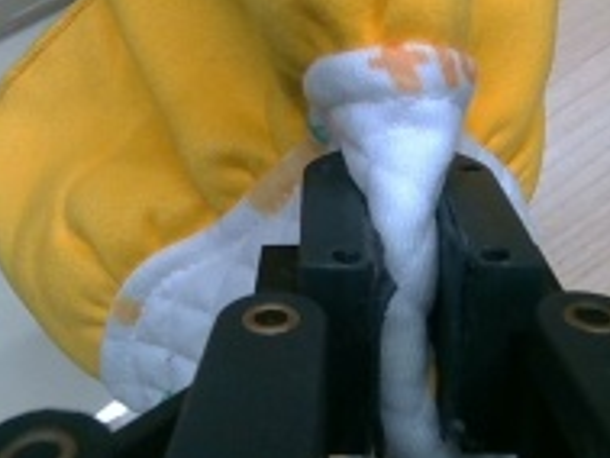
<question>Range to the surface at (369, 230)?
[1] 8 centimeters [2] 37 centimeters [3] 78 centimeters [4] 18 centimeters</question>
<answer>[1] 8 centimeters</answer>
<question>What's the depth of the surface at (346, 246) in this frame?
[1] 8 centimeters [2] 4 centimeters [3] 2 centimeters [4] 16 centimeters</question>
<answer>[1] 8 centimeters</answer>
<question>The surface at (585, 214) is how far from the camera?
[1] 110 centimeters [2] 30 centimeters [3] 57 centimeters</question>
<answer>[2] 30 centimeters</answer>
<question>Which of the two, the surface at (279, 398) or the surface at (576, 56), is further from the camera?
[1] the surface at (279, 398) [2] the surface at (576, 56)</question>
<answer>[2] the surface at (576, 56)</answer>
